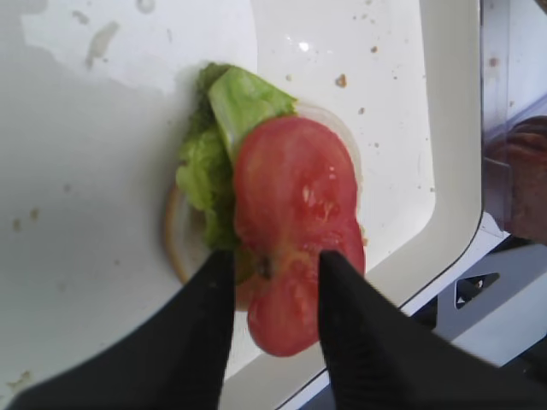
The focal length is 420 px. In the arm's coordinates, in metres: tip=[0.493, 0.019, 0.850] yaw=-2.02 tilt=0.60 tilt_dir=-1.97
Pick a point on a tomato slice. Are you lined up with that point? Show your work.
Tomato slice: pixel (295, 214)
Where the gripper would land if lowered vertically: (248, 258)
Offset right in the picture: about 0.012 m
Offset up in the picture: about 0.015 m
Picture right, in the arm's axes = (cos(yaw), sin(yaw)) = (cos(-2.02), sin(-2.02)) = (-0.434, -0.901)
Picture up, in the arm's axes = (-sin(yaw), cos(yaw)) = (0.901, -0.434)
Move = offset right * picture right + offset up * picture up = 0.012 * (-0.434, -0.901) + 0.015 * (0.901, -0.434) = (0.008, -0.017) m
New position = tip + move = (0.493, 0.019) + (0.008, -0.017) = (0.501, 0.002) m
Distance to move = sqrt(0.008^2 + (-0.017)^2) = 0.019 m
Lined up (within 0.02 m)? 0.019 < 0.02, so yes
